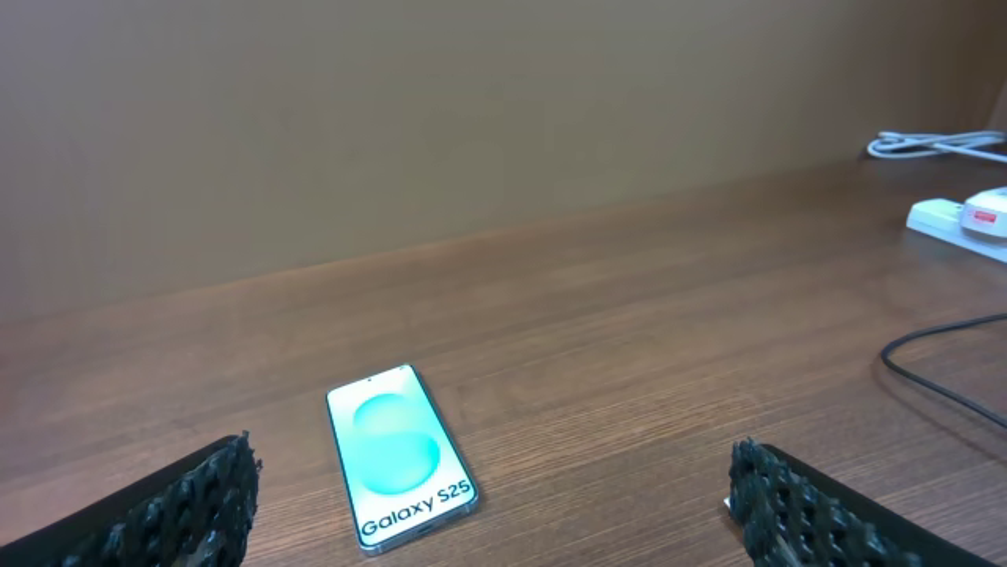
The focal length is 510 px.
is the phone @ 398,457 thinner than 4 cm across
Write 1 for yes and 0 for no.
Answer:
0
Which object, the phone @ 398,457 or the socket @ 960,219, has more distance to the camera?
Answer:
The socket
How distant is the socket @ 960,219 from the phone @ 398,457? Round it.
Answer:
0.58 m
